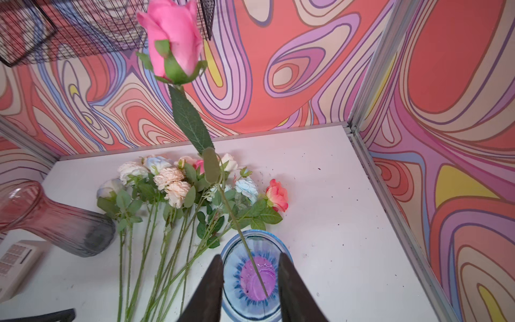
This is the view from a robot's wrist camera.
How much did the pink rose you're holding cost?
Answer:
I can't tell its price from the photo.
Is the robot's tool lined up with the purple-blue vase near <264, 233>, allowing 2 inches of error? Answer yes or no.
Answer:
No.
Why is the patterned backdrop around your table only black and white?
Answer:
It isn't black and white; the swirling pattern is colourful, with reds, oranges, pinks and purples.
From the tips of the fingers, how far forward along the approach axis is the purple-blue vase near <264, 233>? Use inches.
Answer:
About 4.7 inches.
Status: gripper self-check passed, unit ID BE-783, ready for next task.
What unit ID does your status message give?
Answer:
BE-783
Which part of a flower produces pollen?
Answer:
The anther
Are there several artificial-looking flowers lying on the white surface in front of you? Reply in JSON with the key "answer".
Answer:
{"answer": "yes"}
